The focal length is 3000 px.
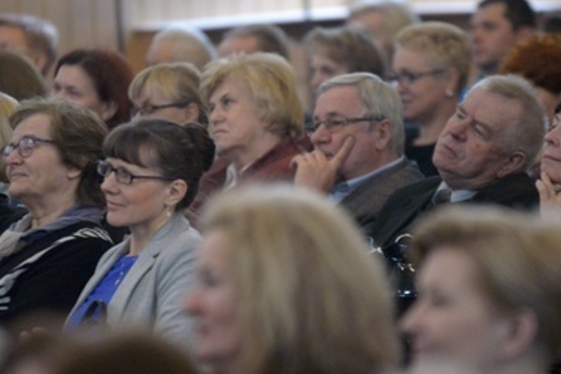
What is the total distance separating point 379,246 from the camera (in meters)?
8.40

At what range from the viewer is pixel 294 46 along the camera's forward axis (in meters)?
17.2

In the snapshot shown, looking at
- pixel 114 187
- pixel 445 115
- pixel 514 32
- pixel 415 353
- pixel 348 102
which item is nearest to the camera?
pixel 415 353

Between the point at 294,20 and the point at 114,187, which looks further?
the point at 294,20

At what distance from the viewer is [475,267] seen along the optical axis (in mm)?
4773

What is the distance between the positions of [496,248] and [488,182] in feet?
12.0

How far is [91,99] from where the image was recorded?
10560 millimetres

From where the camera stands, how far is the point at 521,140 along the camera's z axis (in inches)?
334

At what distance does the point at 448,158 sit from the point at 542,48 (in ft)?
7.63

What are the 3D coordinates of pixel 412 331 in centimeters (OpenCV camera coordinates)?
(21, 23, 485)

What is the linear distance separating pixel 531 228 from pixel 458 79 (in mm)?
6354

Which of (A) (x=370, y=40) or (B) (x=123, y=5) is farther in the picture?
(B) (x=123, y=5)

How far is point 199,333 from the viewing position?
471 cm

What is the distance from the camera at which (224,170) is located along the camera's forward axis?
10272mm

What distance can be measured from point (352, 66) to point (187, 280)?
5053 millimetres

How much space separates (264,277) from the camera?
449cm

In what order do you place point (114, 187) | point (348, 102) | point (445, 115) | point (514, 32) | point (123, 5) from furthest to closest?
point (123, 5) → point (514, 32) → point (445, 115) → point (348, 102) → point (114, 187)

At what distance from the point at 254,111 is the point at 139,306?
2.35 meters

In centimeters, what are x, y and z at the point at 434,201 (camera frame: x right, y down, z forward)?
(44, 4, 857)

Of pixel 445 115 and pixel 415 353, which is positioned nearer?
pixel 415 353

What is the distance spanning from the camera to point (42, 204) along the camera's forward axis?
824cm

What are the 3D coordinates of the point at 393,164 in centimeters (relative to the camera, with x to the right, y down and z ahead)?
(34, -7, 914)

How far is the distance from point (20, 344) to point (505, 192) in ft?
14.2
